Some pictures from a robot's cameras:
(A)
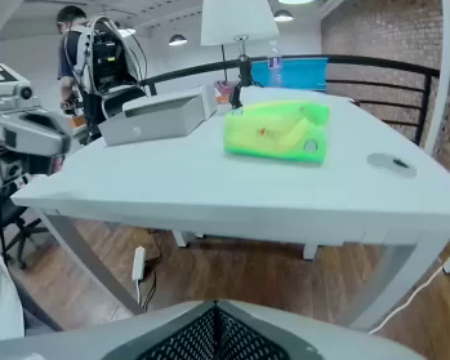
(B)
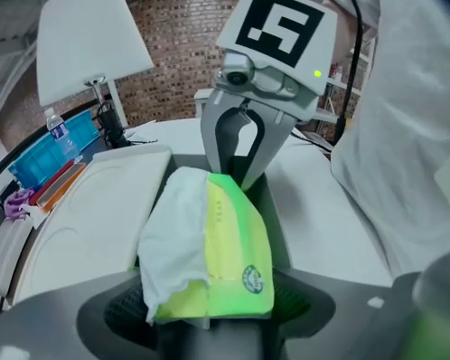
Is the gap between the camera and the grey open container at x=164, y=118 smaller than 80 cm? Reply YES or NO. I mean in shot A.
YES

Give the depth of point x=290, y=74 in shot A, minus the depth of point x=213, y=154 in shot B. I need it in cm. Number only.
71

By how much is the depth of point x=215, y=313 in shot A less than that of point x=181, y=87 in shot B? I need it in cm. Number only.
159

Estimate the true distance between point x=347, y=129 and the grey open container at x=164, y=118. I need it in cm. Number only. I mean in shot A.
36

